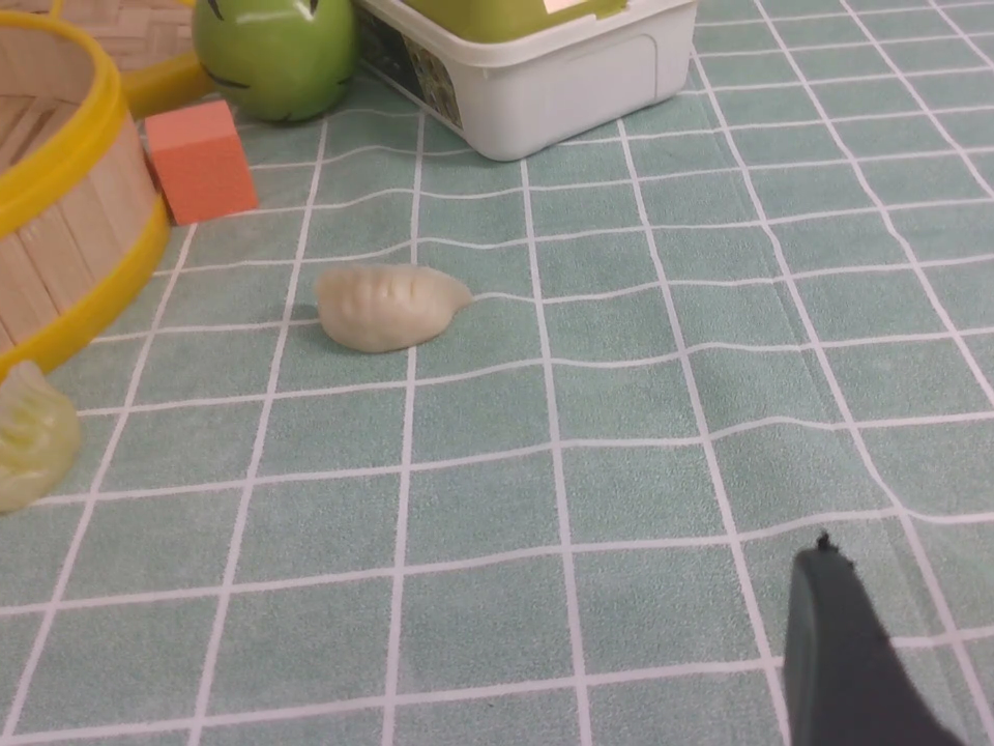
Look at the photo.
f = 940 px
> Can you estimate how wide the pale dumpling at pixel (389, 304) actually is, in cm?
Side to side, the width of the pale dumpling at pixel (389, 304) is about 3.0 cm.
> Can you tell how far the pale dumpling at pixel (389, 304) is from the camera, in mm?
The distance from the camera to the pale dumpling at pixel (389, 304) is 328 mm.
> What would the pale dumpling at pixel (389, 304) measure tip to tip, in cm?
Taking its longest dimension, the pale dumpling at pixel (389, 304) measures about 5.1 cm.
